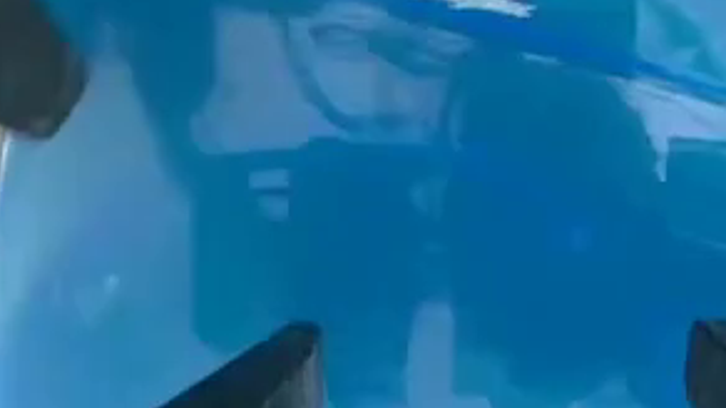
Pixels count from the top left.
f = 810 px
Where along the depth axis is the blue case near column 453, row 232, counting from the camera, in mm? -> roughly 127 millimetres
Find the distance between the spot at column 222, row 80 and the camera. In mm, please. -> roughly 131 millimetres
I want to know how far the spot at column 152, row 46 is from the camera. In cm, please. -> roughly 13.3 centimetres
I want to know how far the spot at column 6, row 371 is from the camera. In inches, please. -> roughly 5.8 inches
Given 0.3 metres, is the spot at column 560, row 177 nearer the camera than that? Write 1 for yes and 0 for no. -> 1
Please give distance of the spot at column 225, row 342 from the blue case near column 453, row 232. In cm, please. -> roughly 4.4 centimetres
